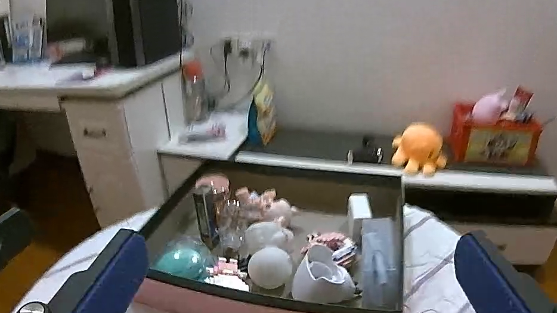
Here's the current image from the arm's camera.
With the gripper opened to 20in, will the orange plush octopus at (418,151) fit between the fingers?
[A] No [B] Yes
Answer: B
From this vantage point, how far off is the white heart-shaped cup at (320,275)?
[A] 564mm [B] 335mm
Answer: B
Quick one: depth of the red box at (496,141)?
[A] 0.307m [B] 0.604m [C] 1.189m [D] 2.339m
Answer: C
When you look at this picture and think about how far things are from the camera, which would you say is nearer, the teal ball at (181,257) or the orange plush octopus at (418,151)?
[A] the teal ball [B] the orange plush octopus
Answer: A
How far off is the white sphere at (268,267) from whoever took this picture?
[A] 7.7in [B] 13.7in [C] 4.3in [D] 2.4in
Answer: B
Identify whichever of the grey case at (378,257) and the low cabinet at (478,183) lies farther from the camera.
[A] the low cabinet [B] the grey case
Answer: A
